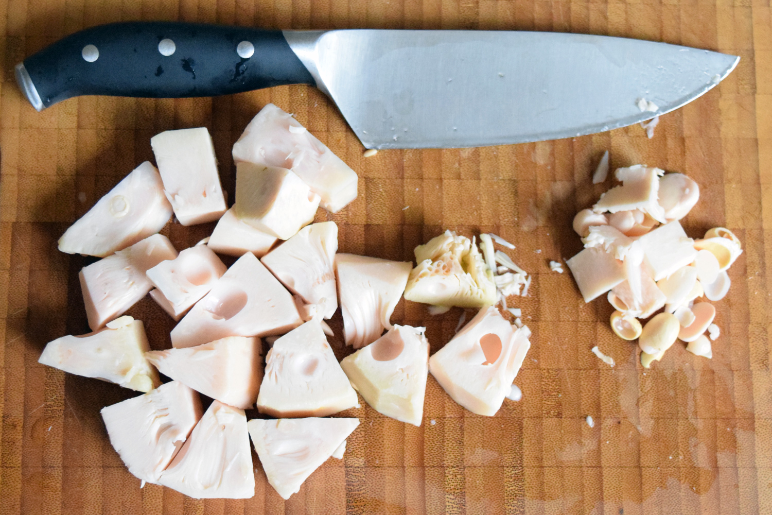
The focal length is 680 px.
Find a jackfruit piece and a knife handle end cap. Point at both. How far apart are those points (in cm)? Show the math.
Jackfruit piece: pixel (239, 306), depth ≈ 29.8 cm
Knife handle end cap: pixel (28, 86), depth ≈ 29.1 cm
Offset in the image plane ≈ 12.9 cm
Depth offset = 29.8 - 29.1 = 0.7 cm
Straight-line distance = √(offset in the image plane² + depth offset²) = √(12.9² + 0.7²) = 12.9 cm
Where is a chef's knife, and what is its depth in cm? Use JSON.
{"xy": [395, 75], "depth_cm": 30.6}
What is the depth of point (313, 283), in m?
0.30
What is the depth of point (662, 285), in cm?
31.4
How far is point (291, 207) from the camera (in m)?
0.29
